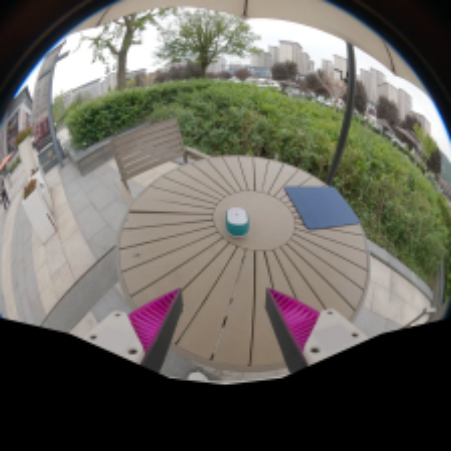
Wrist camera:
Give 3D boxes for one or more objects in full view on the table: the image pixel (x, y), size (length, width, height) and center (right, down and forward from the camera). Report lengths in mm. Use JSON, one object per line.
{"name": "teal and white cup", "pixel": [236, 218], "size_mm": [77, 57, 40], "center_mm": [30, -7, 451]}

